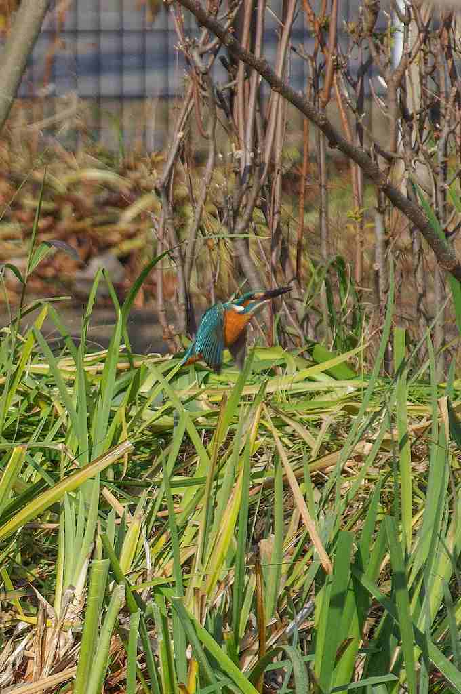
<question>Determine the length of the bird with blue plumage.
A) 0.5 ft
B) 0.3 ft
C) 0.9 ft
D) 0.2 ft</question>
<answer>A</answer>
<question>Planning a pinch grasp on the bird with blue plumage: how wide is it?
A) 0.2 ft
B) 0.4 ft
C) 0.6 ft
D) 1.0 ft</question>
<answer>A</answer>
